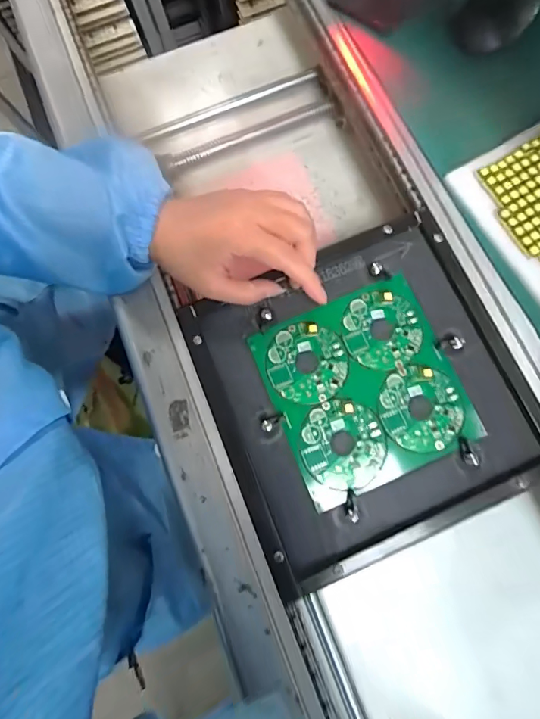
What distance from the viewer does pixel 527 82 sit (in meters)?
0.401

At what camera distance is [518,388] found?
1.100 ft

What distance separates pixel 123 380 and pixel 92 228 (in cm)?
23.7

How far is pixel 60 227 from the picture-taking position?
324 millimetres

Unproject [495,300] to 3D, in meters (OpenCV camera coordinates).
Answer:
(0.188, -0.052, 0.341)

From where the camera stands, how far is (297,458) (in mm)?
348

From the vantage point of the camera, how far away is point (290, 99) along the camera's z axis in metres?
0.471

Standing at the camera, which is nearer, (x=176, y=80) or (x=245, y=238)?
(x=245, y=238)

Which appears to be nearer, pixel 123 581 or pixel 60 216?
pixel 60 216

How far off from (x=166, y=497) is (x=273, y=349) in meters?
0.229

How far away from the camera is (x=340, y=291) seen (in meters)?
0.355

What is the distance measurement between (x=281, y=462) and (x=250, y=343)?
0.319 ft

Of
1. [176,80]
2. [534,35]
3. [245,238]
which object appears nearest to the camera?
[245,238]

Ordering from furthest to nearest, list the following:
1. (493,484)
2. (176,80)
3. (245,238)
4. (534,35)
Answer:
1. (176,80)
2. (534,35)
3. (493,484)
4. (245,238)

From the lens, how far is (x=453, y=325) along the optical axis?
34.8 cm

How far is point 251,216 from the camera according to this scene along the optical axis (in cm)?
29.8

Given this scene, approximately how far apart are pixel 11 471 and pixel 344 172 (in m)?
0.435

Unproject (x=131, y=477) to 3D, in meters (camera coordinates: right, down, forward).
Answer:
(-0.135, 0.109, 0.446)

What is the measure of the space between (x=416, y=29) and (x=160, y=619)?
643 millimetres

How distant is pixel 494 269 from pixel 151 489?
39.4 centimetres

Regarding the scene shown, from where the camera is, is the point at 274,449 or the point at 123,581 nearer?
the point at 274,449

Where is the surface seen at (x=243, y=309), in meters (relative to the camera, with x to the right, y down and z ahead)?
(-0.022, -0.047, 0.360)

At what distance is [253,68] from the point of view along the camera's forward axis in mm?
494
